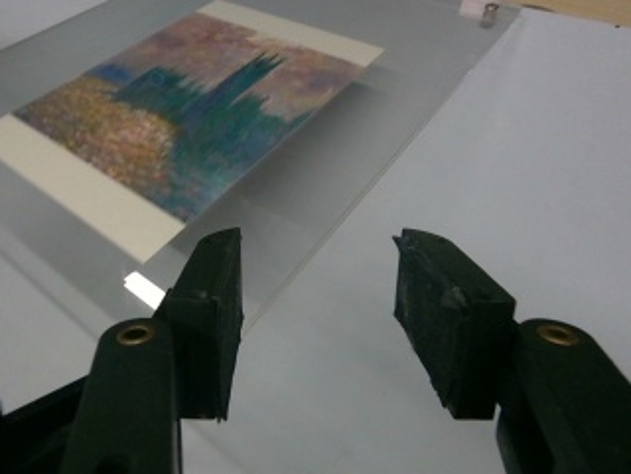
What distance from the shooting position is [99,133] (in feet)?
0.648

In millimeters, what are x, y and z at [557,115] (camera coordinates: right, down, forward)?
(132, -67, 244)

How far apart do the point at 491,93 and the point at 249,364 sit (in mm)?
203

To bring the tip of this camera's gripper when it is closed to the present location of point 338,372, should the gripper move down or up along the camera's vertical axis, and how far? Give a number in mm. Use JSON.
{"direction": "down", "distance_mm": 52}

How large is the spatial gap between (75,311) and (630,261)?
26.3 cm

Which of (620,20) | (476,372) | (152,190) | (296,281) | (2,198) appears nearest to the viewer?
(476,372)

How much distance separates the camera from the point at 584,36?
270 millimetres

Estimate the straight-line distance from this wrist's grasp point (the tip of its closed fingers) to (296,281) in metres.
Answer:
0.097

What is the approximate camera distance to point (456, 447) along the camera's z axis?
0.552 ft

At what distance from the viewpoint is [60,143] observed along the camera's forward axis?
0.193m

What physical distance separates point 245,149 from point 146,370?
14.3 cm

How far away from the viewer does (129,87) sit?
0.222 meters

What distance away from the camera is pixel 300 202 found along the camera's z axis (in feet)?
0.759

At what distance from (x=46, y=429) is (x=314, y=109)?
177mm

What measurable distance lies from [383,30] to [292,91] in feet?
0.382

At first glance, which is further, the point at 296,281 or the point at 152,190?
the point at 296,281

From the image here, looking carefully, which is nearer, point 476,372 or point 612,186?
point 476,372

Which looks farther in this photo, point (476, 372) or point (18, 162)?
point (18, 162)

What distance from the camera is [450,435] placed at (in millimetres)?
170

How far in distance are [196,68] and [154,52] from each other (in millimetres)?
34

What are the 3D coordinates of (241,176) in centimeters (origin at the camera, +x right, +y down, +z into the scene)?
(-3.1, -2.5, 18.0)

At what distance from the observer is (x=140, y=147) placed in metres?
0.191

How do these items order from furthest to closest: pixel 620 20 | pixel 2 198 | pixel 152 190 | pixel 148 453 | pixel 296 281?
pixel 620 20 > pixel 2 198 > pixel 296 281 > pixel 152 190 > pixel 148 453

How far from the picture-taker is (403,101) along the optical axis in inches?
10.24

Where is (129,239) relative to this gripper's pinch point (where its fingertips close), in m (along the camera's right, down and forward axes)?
(-0.072, -0.005, 0.045)

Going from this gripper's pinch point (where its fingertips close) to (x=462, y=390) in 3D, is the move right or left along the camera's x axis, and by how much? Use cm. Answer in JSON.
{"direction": "right", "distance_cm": 2.5}

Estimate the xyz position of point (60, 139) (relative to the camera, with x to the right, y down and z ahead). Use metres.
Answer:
(-0.121, -0.046, 0.195)
